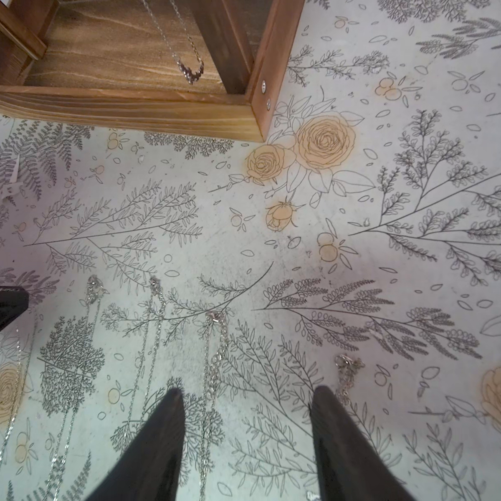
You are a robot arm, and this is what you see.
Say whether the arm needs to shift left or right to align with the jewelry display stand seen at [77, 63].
Left, no doubt.
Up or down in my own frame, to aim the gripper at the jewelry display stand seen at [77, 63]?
The gripper should go up.
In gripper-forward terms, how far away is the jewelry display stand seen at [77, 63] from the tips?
Around 0.254 m to go.
